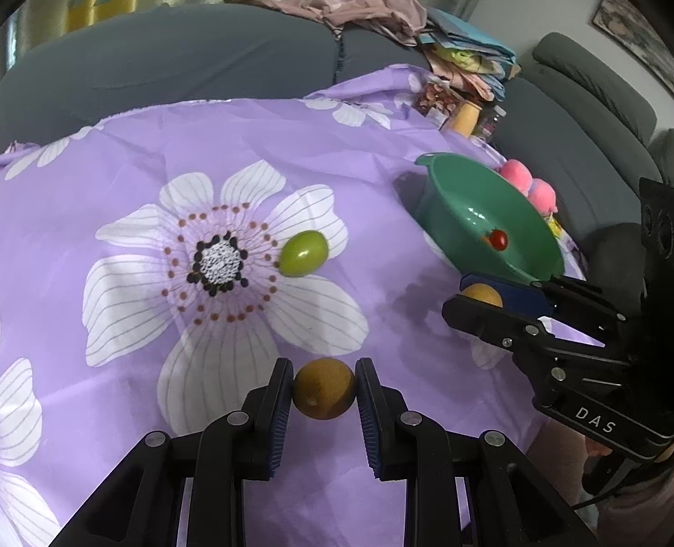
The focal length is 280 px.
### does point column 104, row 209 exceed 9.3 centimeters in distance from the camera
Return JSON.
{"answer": true}

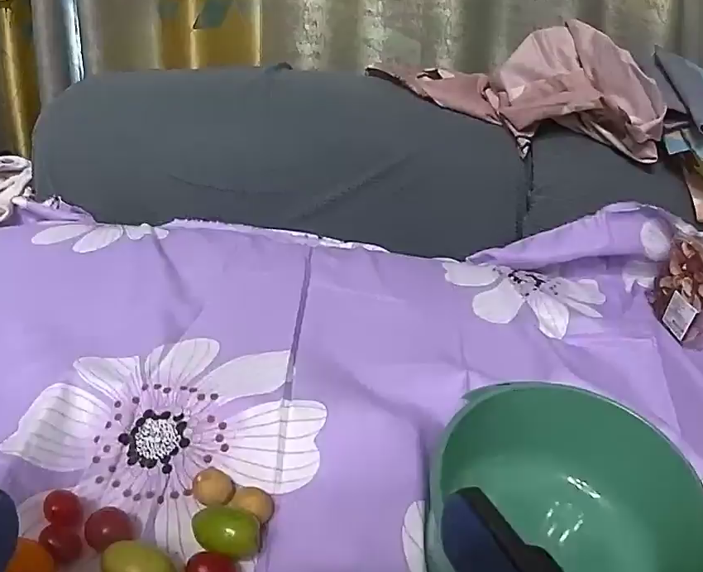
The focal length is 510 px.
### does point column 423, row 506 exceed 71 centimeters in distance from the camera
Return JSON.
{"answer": false}

